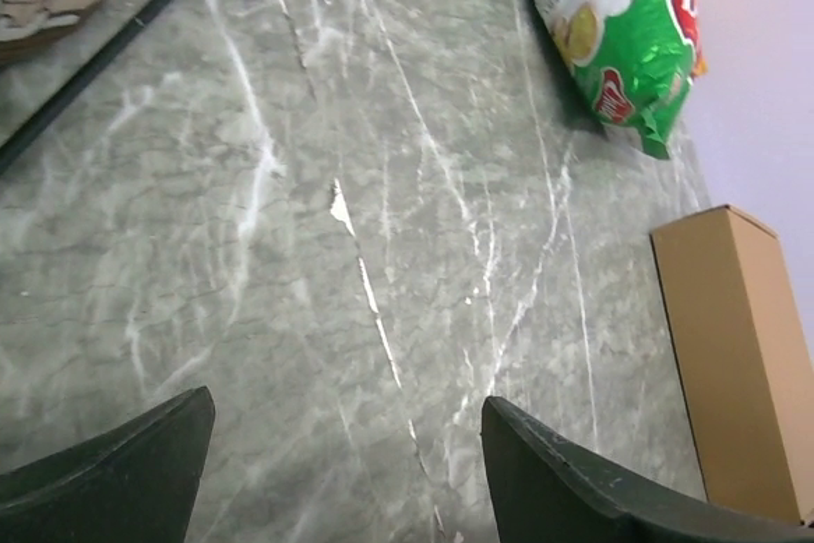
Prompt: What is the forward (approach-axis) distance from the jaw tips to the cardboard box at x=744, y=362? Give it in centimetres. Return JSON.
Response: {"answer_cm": 18.5}

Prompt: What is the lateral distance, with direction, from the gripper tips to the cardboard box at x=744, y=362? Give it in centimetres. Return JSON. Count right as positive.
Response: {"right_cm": 30.9}

